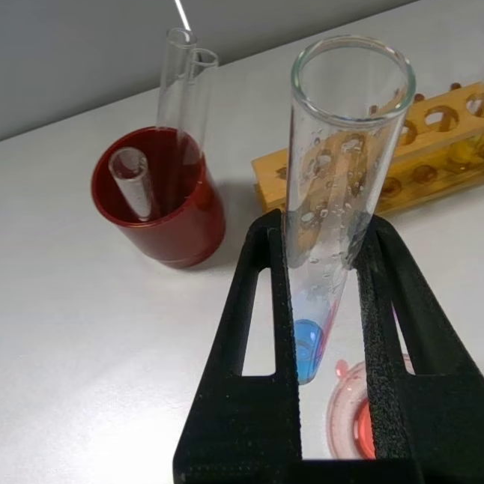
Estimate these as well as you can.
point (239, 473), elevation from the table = 28.4 centimetres
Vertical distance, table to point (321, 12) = 1.6 centimetres
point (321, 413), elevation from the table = 0.0 centimetres
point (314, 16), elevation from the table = 1.5 centimetres
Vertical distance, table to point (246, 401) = 27.7 centimetres
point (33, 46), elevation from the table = 8.0 centimetres
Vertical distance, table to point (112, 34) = 6.5 centimetres
